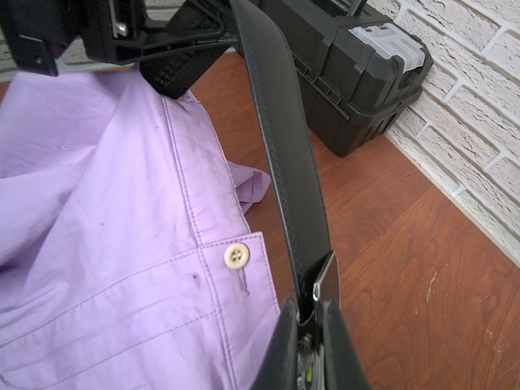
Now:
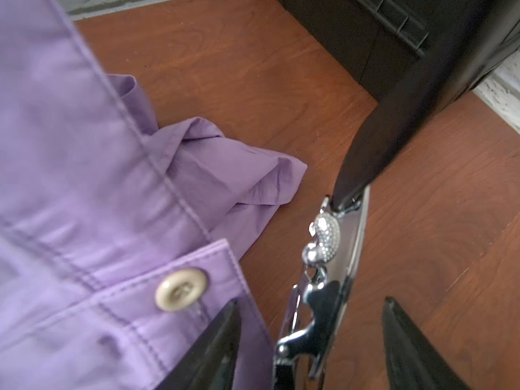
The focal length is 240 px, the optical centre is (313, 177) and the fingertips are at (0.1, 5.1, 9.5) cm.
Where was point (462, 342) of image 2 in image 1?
[366, 283]
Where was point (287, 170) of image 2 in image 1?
[258, 179]
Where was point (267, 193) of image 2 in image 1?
[244, 194]
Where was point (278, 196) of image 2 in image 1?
[252, 196]
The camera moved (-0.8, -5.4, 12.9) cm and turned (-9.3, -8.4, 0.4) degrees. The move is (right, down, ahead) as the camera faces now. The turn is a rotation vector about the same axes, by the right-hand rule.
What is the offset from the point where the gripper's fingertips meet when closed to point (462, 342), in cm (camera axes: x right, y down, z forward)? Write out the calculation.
Same point in image 1: (366, 283)
Lens distortion: small
With the camera's turn undone = (366, 283) rotated by (9.3, 8.4, -0.4) degrees = (401, 242)
Shift in y = 242 − 342 = -100 px
Pixels from centre = 242 − 177 = 65 px
Depth = (focal length × move down − pixels from centre × move ahead) ÷ shift = (240 × (-5.4) − 65 × 12.9) ÷ (-100) = (-1296 − 838.5) ÷ (-100) = -2134.5 ÷ (-100) = 21.3 cm
Right of the camera ≈ 13.3 cm
Down from the camera ≈ 13.7 cm
Offset = (right, down, depth) − fingertips = (13.3, 13.7, 21.3) − (0.1, 5.1, 9.5) = (13.2, 8.6, 11.8) cm
Would the fingertips close on that exact spot? no
